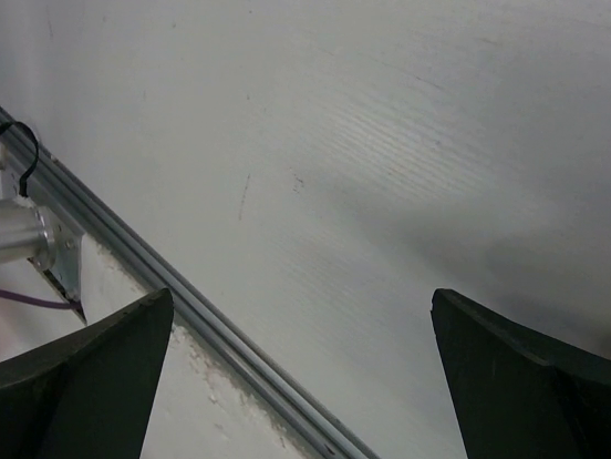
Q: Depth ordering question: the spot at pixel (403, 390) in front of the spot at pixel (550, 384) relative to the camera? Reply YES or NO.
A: NO
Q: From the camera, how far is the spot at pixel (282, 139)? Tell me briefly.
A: Looks like 22.5 cm.
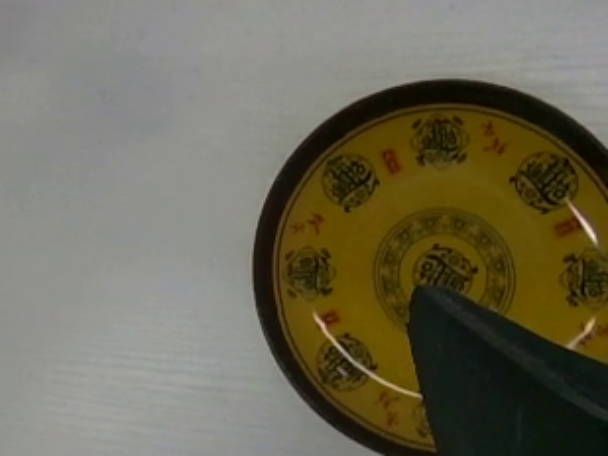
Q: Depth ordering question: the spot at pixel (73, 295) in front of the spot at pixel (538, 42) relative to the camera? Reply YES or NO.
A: NO
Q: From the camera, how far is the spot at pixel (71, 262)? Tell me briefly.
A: Looks like 37.3 cm.
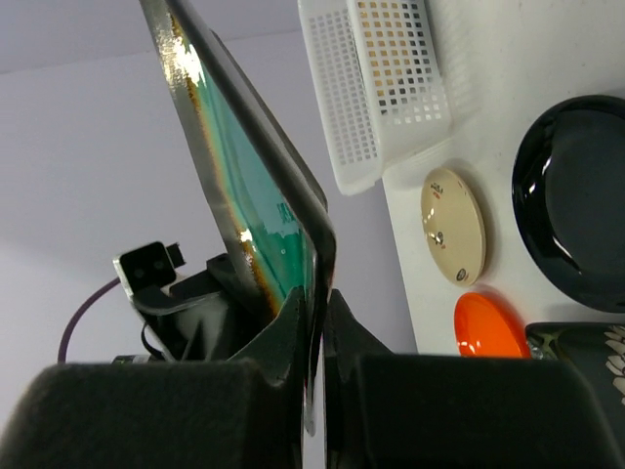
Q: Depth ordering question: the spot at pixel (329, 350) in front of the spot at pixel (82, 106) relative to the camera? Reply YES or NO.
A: YES
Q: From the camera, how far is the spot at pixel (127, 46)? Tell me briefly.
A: Looks like 68.8 cm.
